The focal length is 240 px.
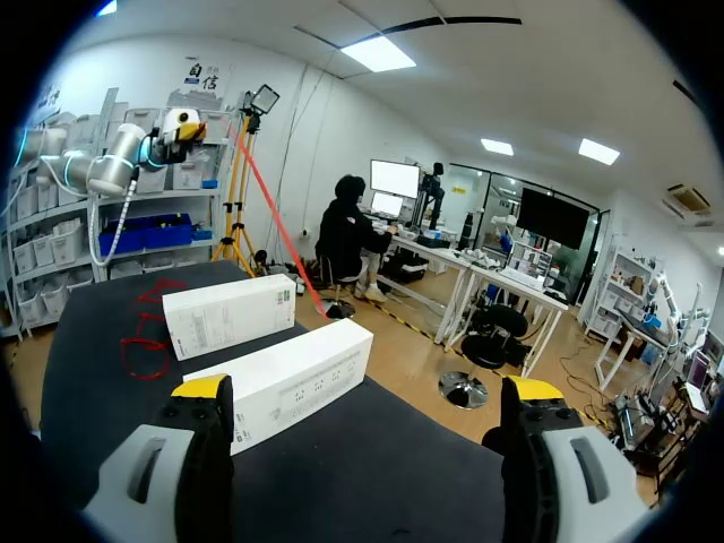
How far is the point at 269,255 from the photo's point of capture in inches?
107.41

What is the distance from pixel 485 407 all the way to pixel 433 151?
5.162 m

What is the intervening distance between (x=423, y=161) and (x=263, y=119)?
11.732ft

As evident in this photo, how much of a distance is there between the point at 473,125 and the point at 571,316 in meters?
3.927

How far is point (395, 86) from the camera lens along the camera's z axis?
244.0 centimetres

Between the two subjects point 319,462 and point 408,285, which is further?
point 408,285

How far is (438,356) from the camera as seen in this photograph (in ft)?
5.833

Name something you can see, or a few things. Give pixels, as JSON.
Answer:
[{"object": "red tape", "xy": [277, 216]}]

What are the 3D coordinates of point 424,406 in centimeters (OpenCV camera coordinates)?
(34.2, 78.3, 126.0)

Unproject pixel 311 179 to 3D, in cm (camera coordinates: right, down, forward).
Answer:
(-71.3, -123.5, 278.7)

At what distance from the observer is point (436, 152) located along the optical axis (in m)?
4.830

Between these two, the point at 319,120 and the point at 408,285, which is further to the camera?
the point at 408,285

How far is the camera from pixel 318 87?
2.248 metres

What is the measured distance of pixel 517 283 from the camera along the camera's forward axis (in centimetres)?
147.8

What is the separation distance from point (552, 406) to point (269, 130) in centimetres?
284.9

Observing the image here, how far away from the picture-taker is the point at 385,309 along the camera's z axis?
2.376 m

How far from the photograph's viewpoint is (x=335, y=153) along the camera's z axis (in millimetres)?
2906
